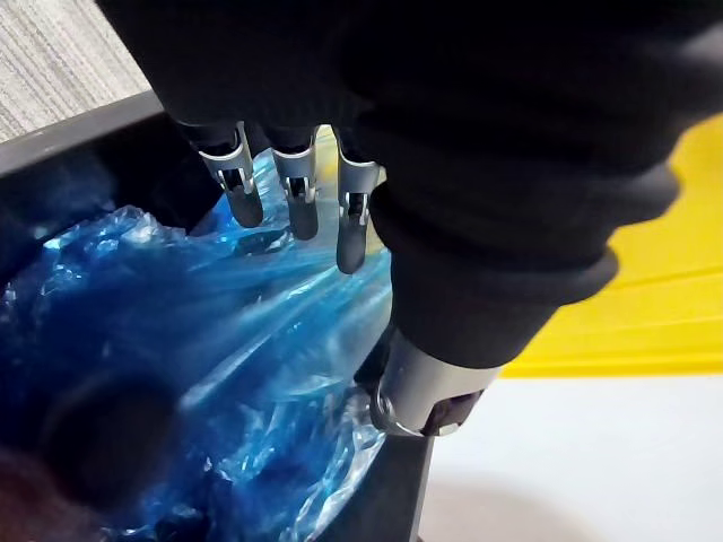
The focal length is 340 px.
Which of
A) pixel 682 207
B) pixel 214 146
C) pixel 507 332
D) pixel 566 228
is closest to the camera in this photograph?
pixel 566 228

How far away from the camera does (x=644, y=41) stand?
0.039 meters

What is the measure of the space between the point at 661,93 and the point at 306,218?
5.85 inches

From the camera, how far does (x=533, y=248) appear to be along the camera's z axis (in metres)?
0.064

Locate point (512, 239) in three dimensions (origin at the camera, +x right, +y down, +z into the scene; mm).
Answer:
(27, -8, 64)

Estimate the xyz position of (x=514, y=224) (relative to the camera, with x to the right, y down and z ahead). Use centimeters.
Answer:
(2.6, -1.0, 6.0)

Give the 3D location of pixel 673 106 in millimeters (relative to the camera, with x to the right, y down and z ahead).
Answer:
(42, -24, 46)

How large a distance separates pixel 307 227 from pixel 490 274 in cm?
12.8

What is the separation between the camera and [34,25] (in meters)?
0.447

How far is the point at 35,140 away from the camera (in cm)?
15.4

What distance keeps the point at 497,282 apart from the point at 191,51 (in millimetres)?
72

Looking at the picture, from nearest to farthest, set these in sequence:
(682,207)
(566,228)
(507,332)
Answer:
(566,228) < (507,332) < (682,207)

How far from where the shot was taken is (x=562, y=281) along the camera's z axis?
68mm

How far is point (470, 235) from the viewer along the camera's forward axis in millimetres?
66

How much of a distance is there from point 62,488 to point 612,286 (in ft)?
1.415

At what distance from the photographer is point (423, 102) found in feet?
0.175

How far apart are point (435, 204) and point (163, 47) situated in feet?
0.193

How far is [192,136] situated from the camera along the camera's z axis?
0.122m

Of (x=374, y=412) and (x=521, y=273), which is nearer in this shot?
(x=521, y=273)

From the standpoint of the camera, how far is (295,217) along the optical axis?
17.7 centimetres

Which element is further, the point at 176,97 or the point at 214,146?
the point at 214,146

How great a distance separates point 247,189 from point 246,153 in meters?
0.024

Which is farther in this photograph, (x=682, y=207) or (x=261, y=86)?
(x=682, y=207)
